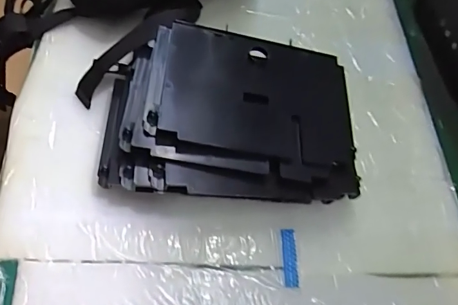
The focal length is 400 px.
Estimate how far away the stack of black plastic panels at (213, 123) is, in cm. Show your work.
Edges: (108, 114), (352, 131)
Physical size ≈ 22.3 cm
Size in the image = √((352 - 108)² + (131 - 114)²) = 245 px
Distance from the camera = focal length · physical size / size in the image = 400 · 22.3 / 245 = 36.4 cm
